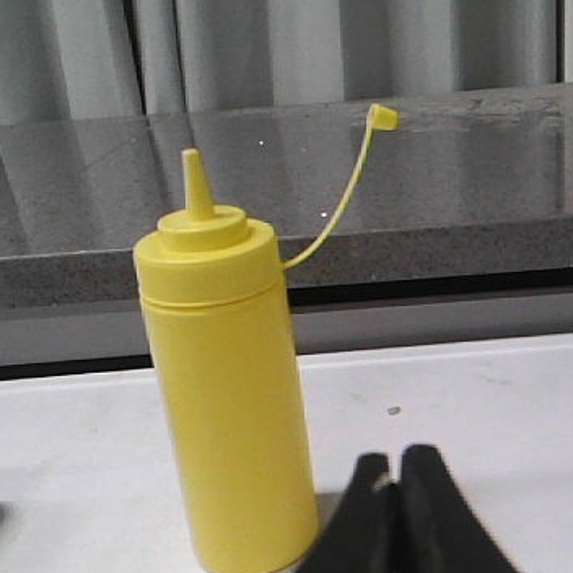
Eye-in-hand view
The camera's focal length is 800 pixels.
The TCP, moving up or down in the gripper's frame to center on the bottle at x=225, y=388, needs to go 89 mm down.
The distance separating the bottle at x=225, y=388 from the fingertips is 240 mm.
